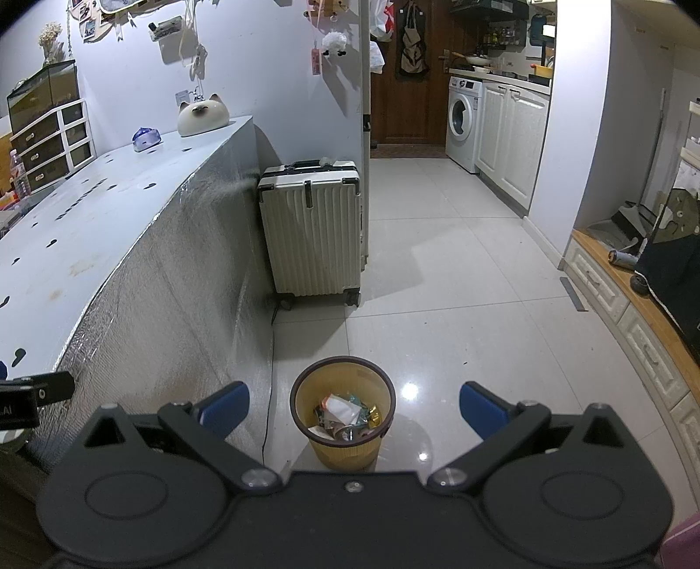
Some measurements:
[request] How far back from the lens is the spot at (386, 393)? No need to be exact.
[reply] roughly 77 cm
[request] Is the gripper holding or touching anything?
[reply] No, the gripper is open and isn't holding or touching anything.
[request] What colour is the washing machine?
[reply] White
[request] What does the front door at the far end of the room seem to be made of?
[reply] It seems to be made of wood.
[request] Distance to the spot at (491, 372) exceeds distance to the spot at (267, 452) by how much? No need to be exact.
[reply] roughly 20 cm
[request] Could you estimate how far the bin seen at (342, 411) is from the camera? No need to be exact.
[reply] roughly 80 cm
